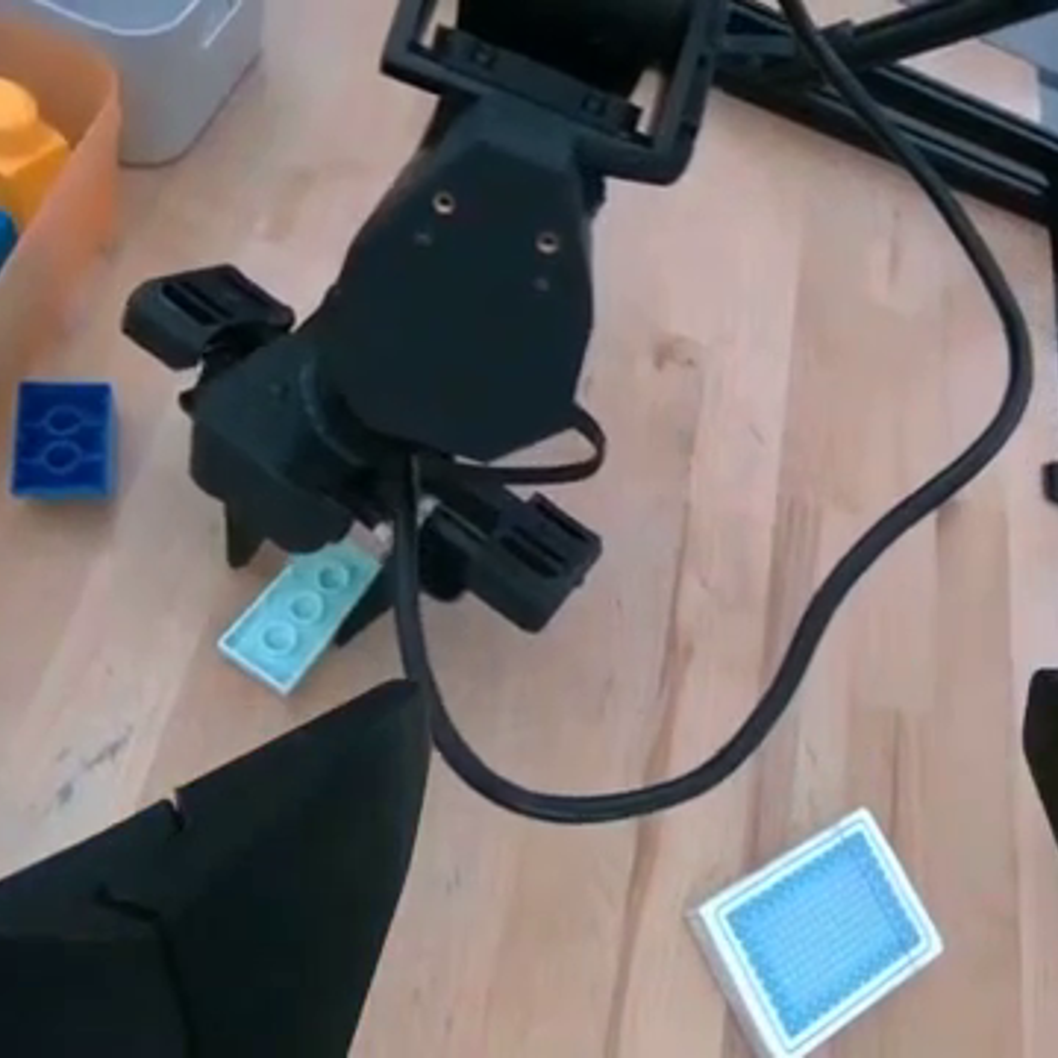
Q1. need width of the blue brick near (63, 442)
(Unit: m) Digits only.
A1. 0.038

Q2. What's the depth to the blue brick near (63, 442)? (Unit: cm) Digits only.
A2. 35.9

